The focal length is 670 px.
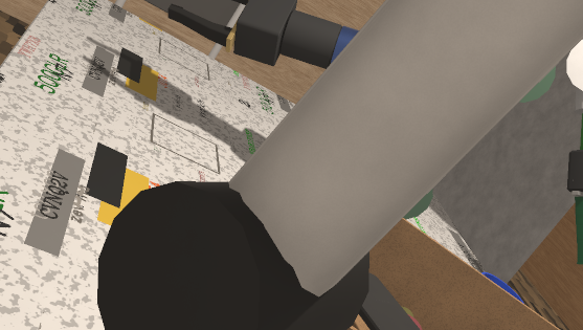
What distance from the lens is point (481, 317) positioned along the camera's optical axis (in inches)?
29.93

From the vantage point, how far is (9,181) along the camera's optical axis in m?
0.62

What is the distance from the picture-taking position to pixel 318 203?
32.6 cm

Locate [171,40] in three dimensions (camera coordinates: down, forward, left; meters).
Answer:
(-0.235, 1.279, 0.226)

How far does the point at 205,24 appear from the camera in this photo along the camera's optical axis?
864 millimetres

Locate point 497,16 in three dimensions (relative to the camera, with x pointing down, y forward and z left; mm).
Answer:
(-64, 281, -89)

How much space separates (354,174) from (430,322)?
0.51 meters

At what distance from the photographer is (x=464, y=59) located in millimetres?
290

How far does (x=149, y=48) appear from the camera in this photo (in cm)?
116.2

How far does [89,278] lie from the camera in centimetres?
57.0

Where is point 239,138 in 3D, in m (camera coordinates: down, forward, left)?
(-0.041, 1.044, 0.080)

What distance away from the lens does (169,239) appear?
348mm

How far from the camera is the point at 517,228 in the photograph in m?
2.70
